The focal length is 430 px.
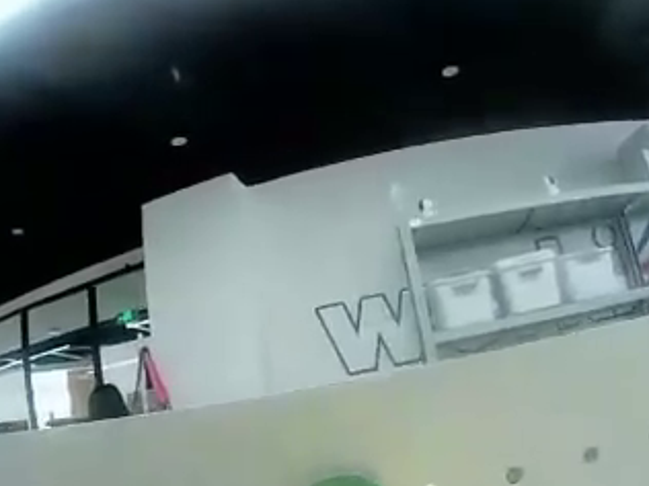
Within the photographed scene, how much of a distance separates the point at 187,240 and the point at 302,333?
3.307ft

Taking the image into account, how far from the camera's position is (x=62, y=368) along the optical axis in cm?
368.1

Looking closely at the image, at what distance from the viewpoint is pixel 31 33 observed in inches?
59.95

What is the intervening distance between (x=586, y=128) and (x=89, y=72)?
125.17 inches

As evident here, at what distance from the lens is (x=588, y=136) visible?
270.0cm

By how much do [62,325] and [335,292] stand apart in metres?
2.958

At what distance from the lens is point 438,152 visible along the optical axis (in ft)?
9.450

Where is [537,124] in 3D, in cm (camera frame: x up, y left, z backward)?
(93.9, -151.4, -284.7)

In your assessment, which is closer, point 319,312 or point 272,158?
point 319,312

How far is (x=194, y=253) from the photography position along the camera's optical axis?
2836 mm

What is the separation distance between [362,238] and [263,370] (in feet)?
3.429

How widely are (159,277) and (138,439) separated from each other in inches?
114.23

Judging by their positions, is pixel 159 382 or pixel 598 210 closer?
pixel 598 210

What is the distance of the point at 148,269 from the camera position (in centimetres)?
286.7

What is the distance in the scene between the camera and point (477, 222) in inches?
86.33

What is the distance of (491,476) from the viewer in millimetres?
107

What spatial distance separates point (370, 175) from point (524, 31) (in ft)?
4.597

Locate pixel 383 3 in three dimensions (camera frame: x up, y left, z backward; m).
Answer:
(1.194, -0.260, -1.885)

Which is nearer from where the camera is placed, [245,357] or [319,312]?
[245,357]

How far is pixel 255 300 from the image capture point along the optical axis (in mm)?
2734

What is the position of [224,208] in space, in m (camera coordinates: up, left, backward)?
(0.250, 0.667, -2.892)

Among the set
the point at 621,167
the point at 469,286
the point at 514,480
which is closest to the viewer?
the point at 514,480

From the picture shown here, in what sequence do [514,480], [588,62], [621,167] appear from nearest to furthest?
[514,480] < [588,62] < [621,167]
